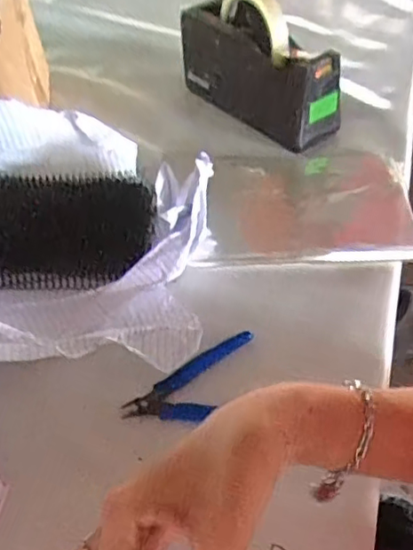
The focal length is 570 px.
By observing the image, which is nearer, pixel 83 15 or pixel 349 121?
pixel 349 121

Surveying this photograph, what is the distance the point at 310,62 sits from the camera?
0.654 metres

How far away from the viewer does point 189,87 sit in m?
0.760

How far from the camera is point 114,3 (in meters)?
1.263

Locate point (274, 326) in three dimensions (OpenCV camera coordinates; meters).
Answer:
(0.062, 0.048, 0.501)

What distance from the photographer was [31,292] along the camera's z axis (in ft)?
1.743

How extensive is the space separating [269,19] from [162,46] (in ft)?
0.811

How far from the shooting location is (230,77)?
2.321 ft

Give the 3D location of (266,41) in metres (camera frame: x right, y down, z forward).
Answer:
(0.068, -0.242, 0.664)

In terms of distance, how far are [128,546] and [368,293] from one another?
350mm

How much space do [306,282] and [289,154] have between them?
200 mm

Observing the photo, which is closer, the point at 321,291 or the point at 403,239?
the point at 321,291

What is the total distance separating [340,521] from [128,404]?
0.603ft

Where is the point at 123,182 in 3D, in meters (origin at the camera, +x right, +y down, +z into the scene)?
(-0.080, -0.087, 0.608)

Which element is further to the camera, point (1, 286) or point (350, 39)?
point (350, 39)

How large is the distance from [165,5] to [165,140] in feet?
1.978

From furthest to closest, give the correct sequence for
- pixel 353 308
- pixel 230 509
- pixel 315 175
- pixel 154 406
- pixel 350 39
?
pixel 350 39
pixel 315 175
pixel 353 308
pixel 154 406
pixel 230 509

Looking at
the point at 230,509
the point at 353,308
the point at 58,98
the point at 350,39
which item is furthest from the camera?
the point at 350,39

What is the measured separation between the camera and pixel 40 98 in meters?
0.709

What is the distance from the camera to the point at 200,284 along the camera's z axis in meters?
0.531

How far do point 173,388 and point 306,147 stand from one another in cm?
34.6

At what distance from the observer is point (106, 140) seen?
61.6 cm

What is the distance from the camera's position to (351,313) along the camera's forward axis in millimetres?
507
